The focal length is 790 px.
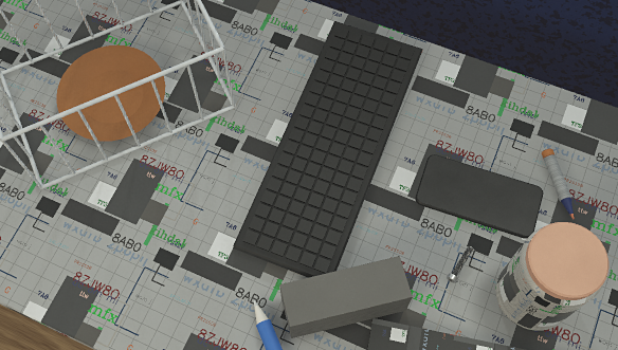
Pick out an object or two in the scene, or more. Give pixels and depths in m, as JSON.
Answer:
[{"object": "plate", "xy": [104, 78], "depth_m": 1.085}, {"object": "phone", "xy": [479, 196], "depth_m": 1.012}, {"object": "bolt", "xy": [459, 265], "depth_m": 0.975}]

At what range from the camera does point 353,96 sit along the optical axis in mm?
1058

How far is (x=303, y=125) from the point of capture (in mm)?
1041

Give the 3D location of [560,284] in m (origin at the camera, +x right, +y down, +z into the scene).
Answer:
(0.256, 0.112, 0.822)

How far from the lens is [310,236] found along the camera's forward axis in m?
0.985

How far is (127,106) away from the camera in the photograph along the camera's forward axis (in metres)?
1.068

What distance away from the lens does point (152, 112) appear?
1.051 m

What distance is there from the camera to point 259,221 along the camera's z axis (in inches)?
38.94

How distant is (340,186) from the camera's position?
3.315 feet

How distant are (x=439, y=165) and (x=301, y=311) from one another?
0.277m

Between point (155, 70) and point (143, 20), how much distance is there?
9.8cm

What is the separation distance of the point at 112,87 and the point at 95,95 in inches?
1.02

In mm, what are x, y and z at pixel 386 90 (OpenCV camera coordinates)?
(104, -114, 1062)

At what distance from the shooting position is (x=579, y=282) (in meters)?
0.823
